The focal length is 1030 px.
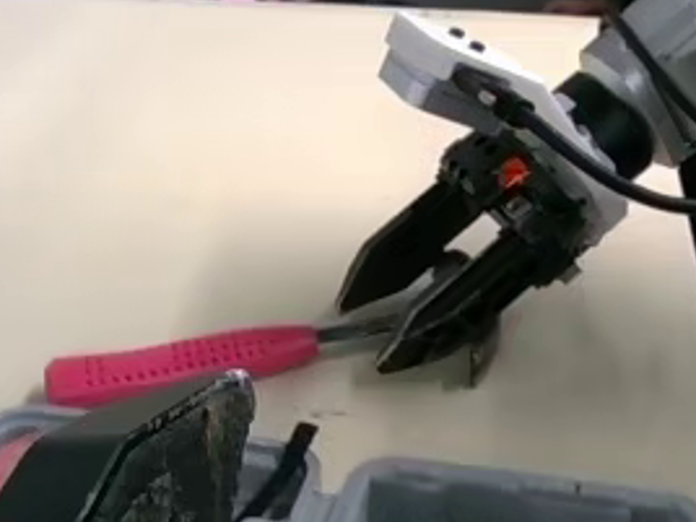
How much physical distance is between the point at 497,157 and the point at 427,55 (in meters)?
0.045

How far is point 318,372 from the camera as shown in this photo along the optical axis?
0.390m

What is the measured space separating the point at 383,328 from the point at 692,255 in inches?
5.74

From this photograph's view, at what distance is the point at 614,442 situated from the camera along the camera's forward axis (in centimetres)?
34.7

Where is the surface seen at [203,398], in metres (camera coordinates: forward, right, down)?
(0.092, -0.012, 0.012)

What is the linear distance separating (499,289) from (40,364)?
0.177m

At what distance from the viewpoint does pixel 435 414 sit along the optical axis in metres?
0.365

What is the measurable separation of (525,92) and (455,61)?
0.086 ft

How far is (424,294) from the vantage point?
39.5 cm

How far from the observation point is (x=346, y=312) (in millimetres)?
415

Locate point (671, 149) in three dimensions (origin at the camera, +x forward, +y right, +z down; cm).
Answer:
(37.8, 12.4, -4.3)

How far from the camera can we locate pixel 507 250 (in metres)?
0.368

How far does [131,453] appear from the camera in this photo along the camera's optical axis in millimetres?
76

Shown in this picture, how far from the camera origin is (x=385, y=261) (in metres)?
0.405

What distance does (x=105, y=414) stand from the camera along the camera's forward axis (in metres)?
0.084

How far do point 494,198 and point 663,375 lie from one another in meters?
0.095

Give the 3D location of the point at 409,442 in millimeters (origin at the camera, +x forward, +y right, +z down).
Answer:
(354, 22, 64)
